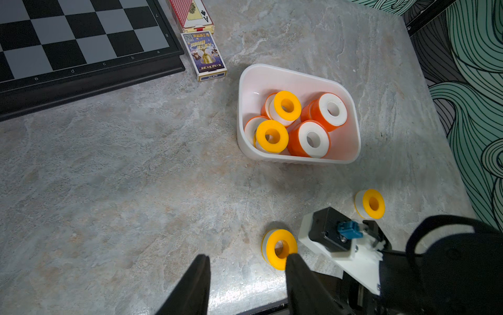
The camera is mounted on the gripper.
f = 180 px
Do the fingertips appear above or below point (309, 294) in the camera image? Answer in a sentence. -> In the camera image, the fingertips are above point (309, 294).
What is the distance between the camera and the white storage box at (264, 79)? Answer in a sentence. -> That's 13.7in.
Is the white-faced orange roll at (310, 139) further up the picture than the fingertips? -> Yes.
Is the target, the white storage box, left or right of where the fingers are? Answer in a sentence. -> Pretty sure it's right.
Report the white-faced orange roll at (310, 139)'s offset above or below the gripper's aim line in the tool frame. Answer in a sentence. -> The gripper should go 1.4in down.
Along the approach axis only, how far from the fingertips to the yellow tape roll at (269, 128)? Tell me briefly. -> About 9.7in.
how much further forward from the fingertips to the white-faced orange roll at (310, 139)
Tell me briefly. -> About 10.5in along the axis.
